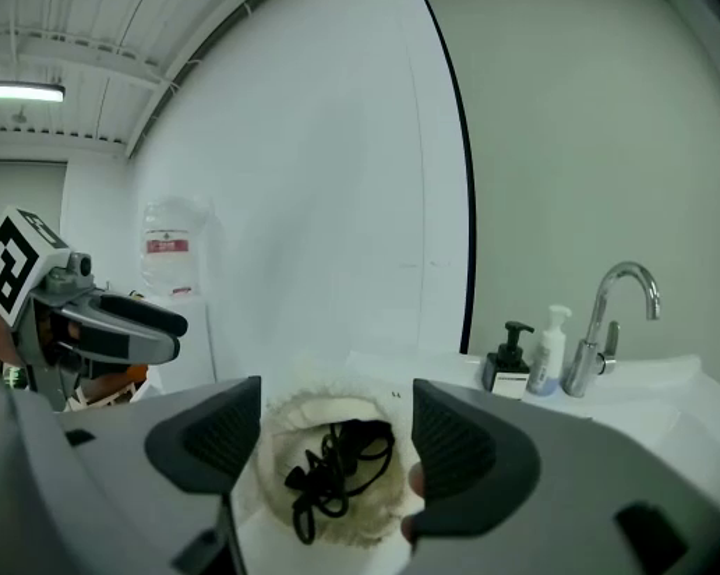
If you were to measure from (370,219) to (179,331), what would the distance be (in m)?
0.455

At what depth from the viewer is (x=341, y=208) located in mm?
538

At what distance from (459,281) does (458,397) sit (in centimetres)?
41.4

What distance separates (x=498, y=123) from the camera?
0.460m

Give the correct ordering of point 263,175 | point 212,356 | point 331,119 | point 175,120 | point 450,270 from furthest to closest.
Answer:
point 175,120
point 212,356
point 263,175
point 331,119
point 450,270

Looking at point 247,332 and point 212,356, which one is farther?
point 212,356

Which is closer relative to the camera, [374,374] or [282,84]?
[374,374]

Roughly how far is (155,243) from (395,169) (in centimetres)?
105.5

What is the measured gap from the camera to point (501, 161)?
1.571ft

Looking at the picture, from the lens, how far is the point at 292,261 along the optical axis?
2.065ft

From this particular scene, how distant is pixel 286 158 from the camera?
0.599 meters

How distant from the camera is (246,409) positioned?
0.229ft

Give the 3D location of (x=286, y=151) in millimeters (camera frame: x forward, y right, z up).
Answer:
(597, -236, 459)

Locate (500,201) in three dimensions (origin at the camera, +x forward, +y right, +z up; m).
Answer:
(0.498, 0.383, 0.224)

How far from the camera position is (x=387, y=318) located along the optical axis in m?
0.519

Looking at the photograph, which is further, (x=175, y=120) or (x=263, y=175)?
(x=175, y=120)

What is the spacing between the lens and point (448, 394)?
75 mm

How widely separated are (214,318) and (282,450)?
94.5 cm

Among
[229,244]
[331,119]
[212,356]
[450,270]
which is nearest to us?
[450,270]

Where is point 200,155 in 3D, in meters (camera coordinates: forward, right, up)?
(0.864, -0.894, 0.758)

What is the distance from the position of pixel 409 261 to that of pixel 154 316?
469 mm

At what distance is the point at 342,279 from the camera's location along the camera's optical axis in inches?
22.05

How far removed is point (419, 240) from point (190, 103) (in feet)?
6.397
